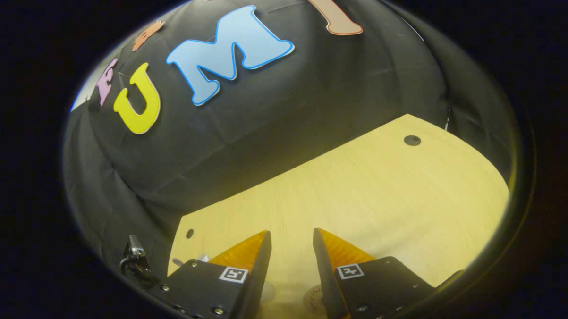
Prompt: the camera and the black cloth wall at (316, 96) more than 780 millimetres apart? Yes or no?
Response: No.

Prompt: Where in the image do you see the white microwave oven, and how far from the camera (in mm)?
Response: Can't see any white microwave oven.

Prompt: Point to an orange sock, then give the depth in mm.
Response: Not in view.

